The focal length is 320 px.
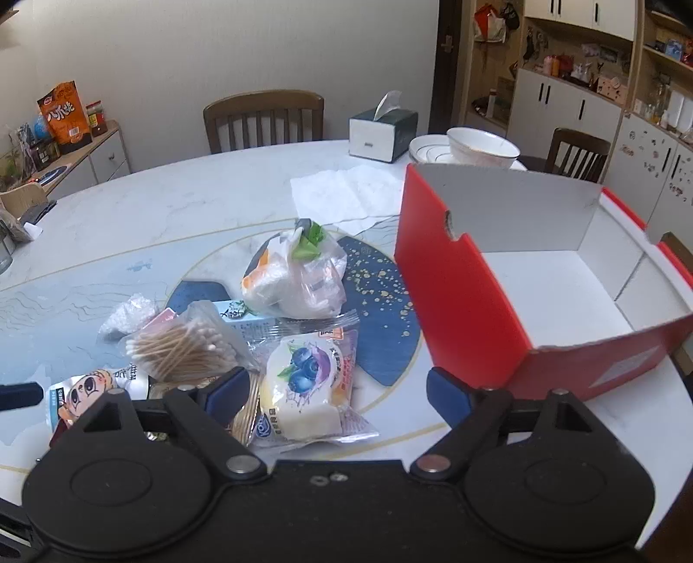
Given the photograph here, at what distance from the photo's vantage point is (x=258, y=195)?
0.438 meters

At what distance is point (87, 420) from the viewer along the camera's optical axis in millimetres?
60

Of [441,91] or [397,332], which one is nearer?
[397,332]

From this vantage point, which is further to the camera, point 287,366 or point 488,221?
point 488,221

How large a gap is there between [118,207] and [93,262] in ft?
0.510

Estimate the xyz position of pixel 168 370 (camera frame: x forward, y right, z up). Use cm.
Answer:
(20.4, -12.3, -5.4)

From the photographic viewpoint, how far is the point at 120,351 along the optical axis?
0.246 metres

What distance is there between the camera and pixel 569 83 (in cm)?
136.3

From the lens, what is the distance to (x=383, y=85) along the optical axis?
1.083 metres

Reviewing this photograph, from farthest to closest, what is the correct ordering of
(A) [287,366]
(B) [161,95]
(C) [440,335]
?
(B) [161,95], (C) [440,335], (A) [287,366]

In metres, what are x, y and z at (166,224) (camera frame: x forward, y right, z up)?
(0.395, -0.239, 0.100)

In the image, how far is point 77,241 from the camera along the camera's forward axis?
0.377 meters

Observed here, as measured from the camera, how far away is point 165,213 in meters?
0.415

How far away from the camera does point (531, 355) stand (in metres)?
0.123

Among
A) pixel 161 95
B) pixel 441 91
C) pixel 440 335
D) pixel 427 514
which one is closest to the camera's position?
pixel 427 514

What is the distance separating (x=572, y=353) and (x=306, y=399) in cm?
14.6

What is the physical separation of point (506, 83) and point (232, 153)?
259.7 centimetres

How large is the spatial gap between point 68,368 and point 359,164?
20.17 inches

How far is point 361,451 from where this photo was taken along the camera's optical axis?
196mm

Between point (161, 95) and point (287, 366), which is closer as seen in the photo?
point (287, 366)

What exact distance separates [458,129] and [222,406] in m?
0.492

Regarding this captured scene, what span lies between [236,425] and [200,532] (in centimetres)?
15.6

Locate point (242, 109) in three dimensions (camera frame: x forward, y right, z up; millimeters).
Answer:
(999, -355, 679)
